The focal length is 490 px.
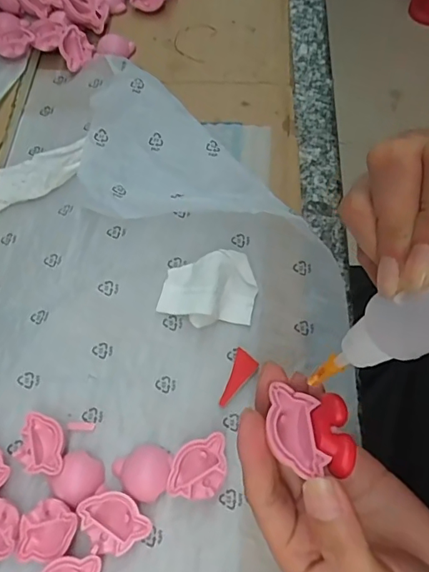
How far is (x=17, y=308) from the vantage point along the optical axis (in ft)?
1.046

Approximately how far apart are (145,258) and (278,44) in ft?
0.731

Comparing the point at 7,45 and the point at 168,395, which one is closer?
the point at 168,395

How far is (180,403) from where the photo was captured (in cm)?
29.6

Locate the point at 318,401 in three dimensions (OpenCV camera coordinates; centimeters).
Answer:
(4.3, 4.7, 20.6)

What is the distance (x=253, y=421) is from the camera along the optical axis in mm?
195

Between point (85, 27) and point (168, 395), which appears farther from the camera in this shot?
point (85, 27)

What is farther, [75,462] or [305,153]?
[305,153]

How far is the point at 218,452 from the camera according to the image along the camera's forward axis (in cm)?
27.6

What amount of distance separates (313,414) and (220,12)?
0.360m

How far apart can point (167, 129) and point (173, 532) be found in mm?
239

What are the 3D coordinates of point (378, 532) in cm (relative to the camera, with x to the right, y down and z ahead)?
(7.3, 10.8, 22.7)

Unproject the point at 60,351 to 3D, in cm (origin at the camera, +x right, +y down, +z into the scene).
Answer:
(-9.4, 4.0, 31.0)

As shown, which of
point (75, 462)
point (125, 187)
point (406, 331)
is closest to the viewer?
point (406, 331)

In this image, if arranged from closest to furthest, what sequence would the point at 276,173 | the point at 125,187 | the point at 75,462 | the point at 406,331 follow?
the point at 406,331, the point at 75,462, the point at 125,187, the point at 276,173

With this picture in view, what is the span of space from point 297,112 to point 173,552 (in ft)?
1.007

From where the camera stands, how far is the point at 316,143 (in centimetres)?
36.6

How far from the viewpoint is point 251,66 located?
38.6 centimetres

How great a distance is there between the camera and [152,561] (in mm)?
271

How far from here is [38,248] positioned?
0.334m

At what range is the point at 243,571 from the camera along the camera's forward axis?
0.264 m

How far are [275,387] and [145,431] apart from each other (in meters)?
0.118

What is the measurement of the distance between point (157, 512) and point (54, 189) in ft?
0.724
